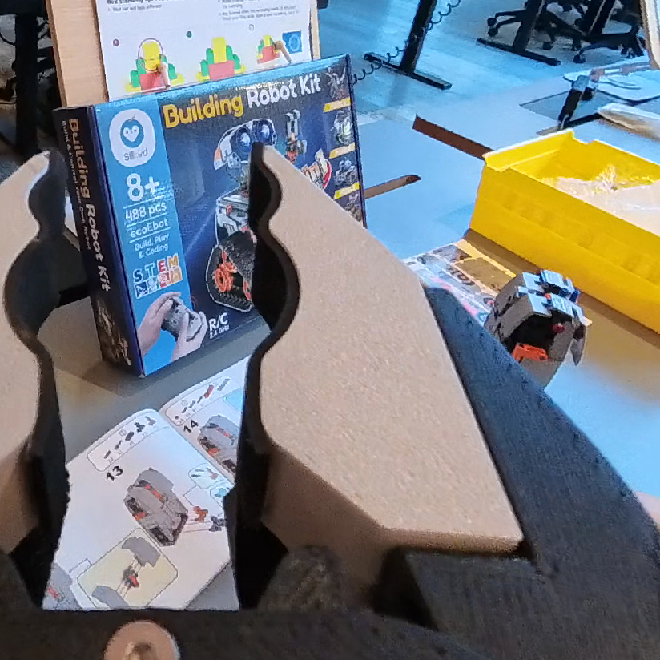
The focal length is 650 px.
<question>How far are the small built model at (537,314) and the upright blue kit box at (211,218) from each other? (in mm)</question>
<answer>About 266 millimetres.</answer>
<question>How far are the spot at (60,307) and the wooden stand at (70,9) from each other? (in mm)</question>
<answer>About 277 millimetres.</answer>
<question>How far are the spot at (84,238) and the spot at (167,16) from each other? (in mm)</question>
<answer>About 230 millimetres.</answer>
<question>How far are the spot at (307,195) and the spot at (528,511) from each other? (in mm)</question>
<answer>About 61 millimetres.</answer>
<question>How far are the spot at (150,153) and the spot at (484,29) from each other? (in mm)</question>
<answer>About 5198 millimetres.</answer>
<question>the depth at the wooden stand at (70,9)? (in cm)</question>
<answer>About 46.9 centimetres.</answer>
